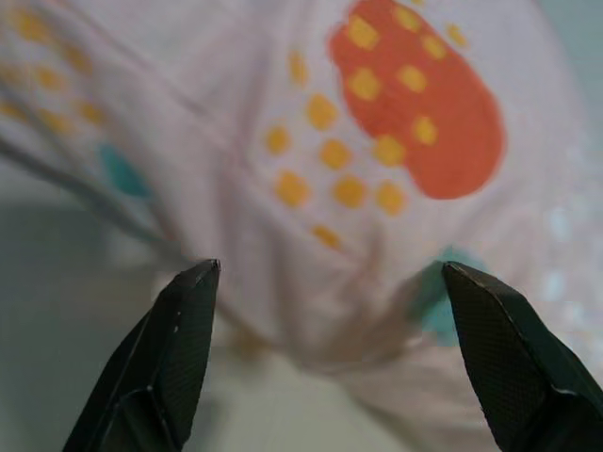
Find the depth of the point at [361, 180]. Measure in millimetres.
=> It's roughly 114 mm from the lens.
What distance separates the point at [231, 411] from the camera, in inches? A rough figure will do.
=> The point at [231, 411] sits about 7 in away.
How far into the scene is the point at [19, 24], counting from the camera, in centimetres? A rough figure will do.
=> Depth: 11 cm.
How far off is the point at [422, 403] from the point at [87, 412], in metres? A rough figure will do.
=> Roughly 0.13 m in a straight line.
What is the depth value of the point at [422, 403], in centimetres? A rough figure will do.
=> 15 cm or so.
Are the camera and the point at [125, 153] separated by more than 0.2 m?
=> no
